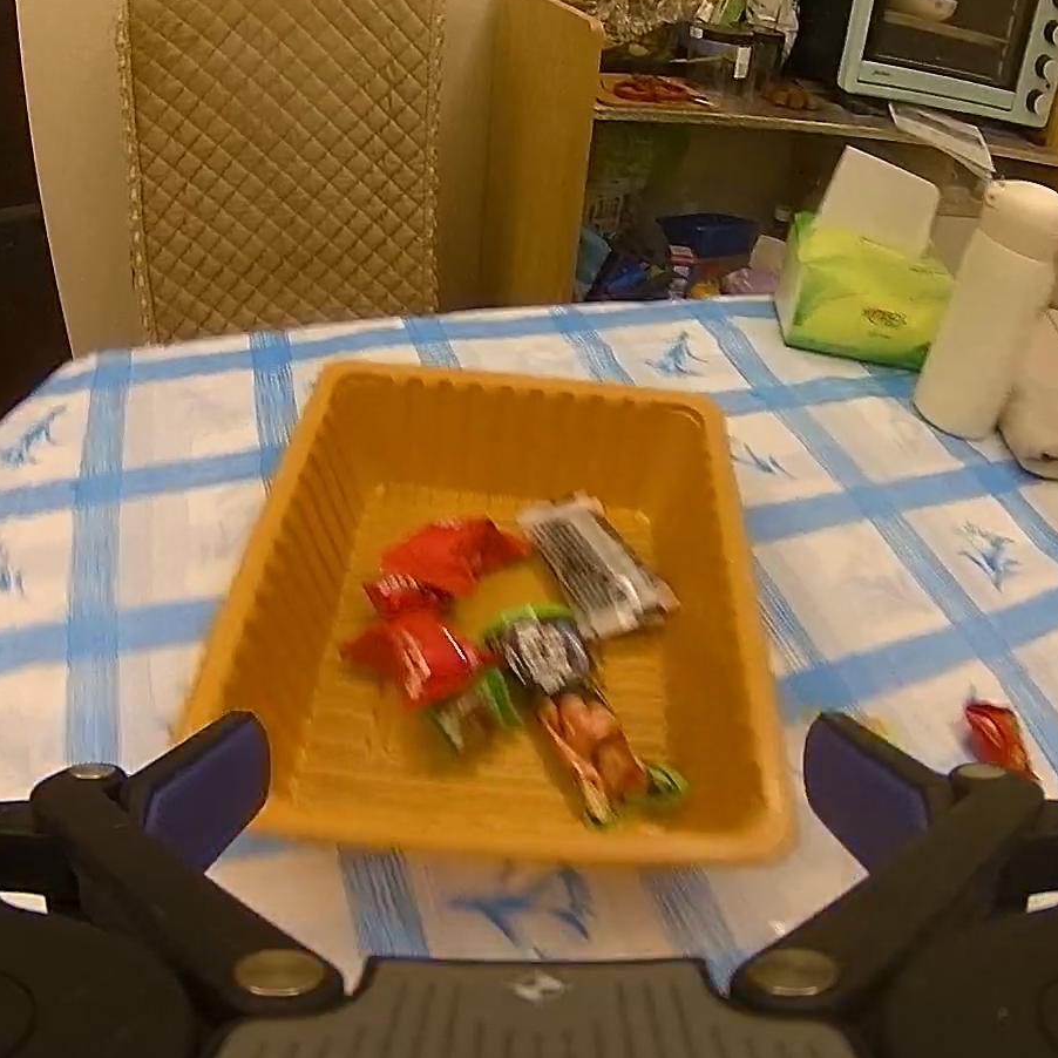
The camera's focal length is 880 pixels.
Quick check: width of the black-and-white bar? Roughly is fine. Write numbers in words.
four centimetres
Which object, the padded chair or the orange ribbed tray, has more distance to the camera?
the padded chair
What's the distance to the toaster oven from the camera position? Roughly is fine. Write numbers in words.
one hundred ten centimetres
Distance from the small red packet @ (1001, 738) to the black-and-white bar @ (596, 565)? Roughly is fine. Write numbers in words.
twenty-two centimetres
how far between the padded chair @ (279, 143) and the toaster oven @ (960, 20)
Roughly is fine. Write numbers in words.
one hundred four centimetres
